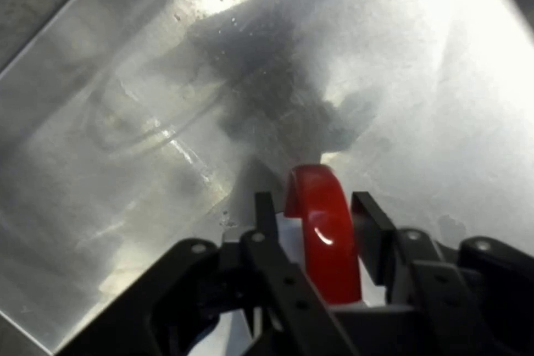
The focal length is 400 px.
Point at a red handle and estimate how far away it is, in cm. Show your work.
Location: (316, 202)
Edge pixels: (304, 240), (352, 226)
Size in pixels = sqrt((352 - 304)**2 + (240 - 226)**2) = 50 px
Actual size ~ 1.8 cm
Distance = focal length * actual size / size in pixels = 400 * 1.8 / 50 = 14.4 cm
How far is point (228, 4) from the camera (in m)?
0.191
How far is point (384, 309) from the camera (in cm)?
9.7
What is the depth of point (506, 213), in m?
0.221
